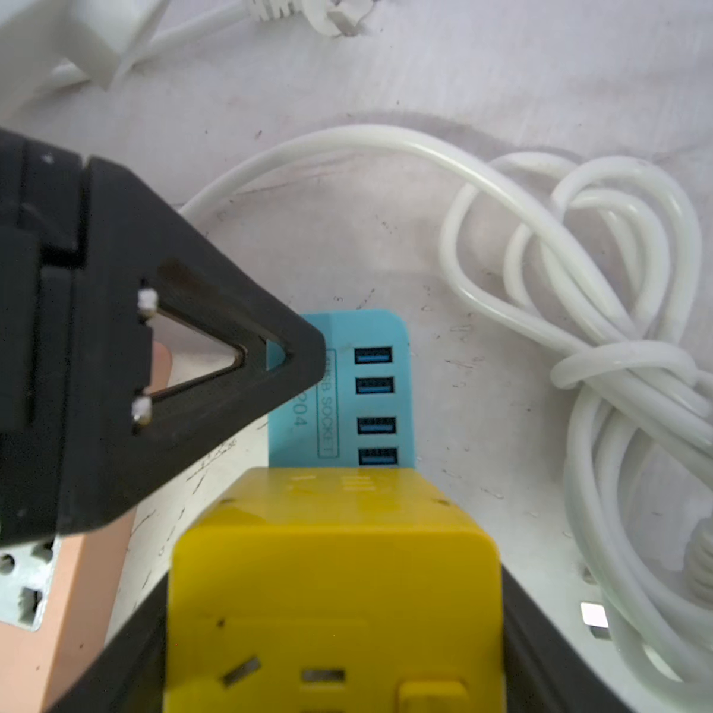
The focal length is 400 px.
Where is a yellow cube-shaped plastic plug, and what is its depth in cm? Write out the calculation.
Location: (322, 542)
Endpoints: (169, 590), (501, 590)
Size in pixels = 501 - 169 = 332 px
True size ≈ 5.9 cm
Distance = focal length × true size / size in pixels = 400 × 5.9 / 332 = 7.1 cm
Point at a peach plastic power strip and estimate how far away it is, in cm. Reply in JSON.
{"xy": [13, 605], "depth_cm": 13.8}
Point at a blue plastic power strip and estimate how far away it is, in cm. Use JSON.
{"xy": [340, 396], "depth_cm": 13.7}
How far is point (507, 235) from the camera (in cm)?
16.1
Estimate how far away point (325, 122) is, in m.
0.179
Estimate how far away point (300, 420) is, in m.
0.137
